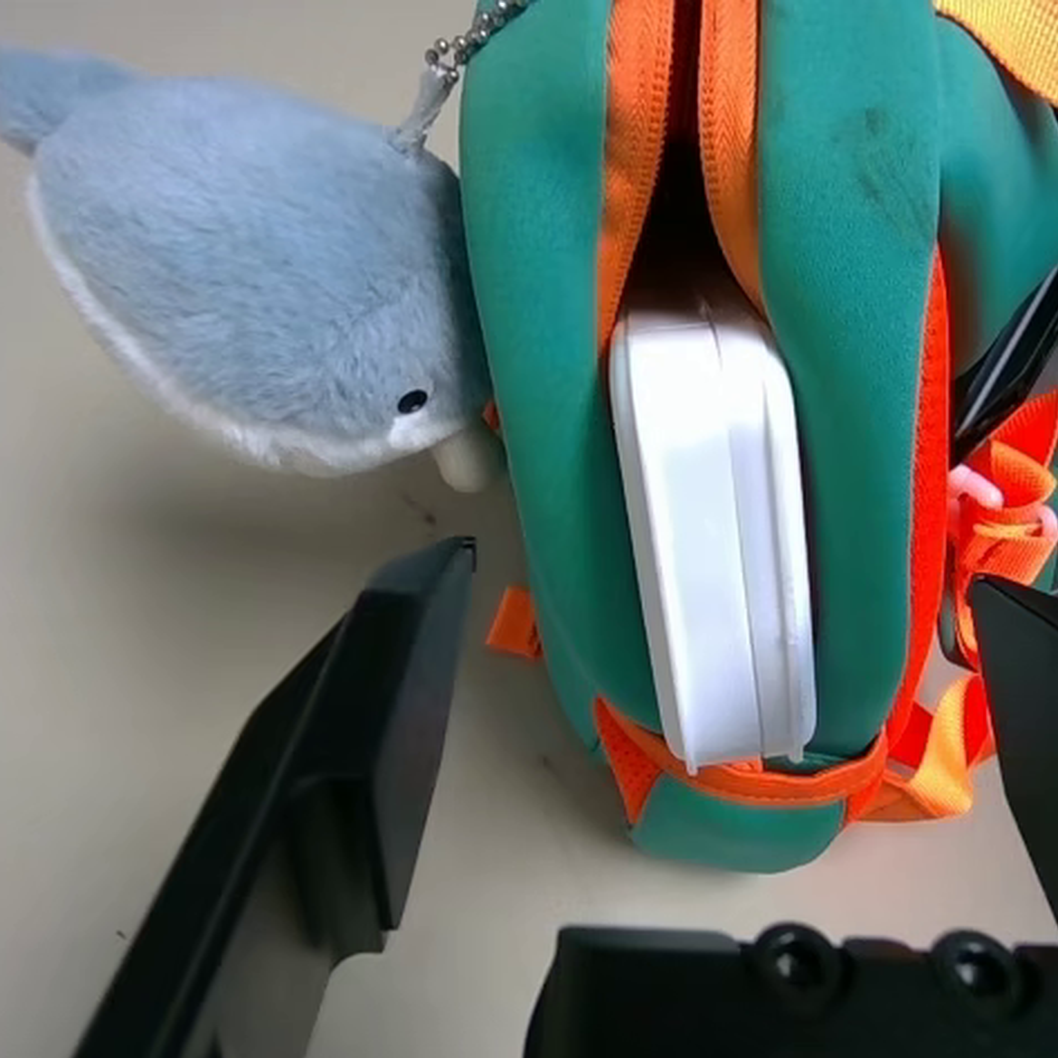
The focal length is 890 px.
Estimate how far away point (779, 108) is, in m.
0.129
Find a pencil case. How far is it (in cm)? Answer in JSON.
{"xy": [710, 531], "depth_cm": 14.7}
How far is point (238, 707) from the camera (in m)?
0.275
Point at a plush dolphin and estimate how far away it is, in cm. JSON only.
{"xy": [235, 300], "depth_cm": 14.0}
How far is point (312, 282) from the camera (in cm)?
14.2
